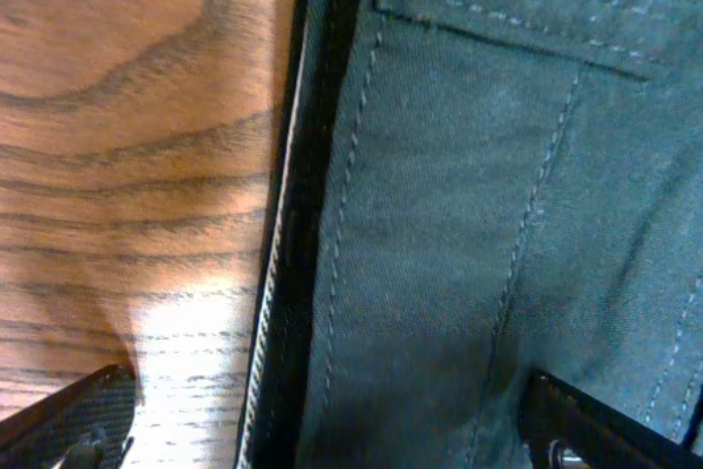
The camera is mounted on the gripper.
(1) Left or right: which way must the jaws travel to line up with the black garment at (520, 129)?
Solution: The black garment at (520, 129)? right.
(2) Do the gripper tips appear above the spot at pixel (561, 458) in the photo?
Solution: Yes.
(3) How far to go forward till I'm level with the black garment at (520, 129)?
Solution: Approx. 2.1 centimeters.
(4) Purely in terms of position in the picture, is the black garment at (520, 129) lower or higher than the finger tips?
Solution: In the picture, the black garment at (520, 129) appears higher than the finger tips.
